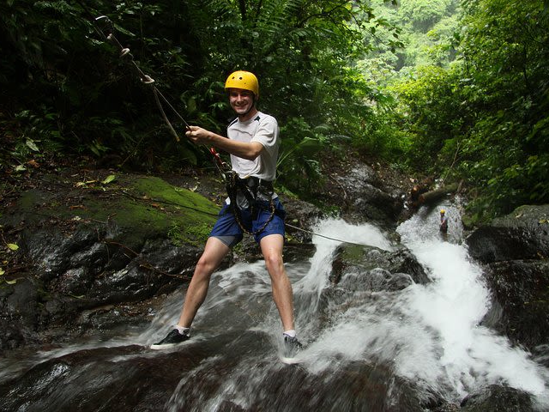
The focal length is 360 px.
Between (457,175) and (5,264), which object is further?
(457,175)

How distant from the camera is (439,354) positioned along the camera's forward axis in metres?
3.33

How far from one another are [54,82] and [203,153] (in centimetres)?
273

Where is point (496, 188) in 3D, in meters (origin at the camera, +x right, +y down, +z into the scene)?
(4.08, -0.32, 6.60)

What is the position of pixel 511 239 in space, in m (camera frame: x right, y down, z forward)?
(3.50, 0.49, 5.29)

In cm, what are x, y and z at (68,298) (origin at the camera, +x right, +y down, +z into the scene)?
(-212, 95, 379)

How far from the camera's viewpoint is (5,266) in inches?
147

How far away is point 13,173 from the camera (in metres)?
4.82

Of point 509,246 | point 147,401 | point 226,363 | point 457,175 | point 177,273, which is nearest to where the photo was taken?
point 147,401

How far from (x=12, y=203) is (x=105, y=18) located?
289 centimetres

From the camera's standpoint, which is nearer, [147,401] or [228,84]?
[147,401]

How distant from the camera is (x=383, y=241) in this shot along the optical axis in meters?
8.43

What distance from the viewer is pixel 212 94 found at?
709 centimetres

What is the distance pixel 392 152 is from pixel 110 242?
1060 centimetres

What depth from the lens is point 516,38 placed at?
22.2ft

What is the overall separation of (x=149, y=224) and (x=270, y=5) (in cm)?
505

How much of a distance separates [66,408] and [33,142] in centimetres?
418

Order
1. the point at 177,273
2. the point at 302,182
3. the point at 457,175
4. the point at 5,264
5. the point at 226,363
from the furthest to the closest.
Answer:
the point at 457,175 > the point at 302,182 > the point at 177,273 > the point at 5,264 > the point at 226,363

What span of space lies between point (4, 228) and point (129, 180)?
1.75 metres

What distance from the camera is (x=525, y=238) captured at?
16.7ft

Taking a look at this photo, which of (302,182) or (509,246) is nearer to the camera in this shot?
(509,246)

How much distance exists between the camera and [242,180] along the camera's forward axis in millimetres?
3252

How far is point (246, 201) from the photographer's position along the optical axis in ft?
10.7
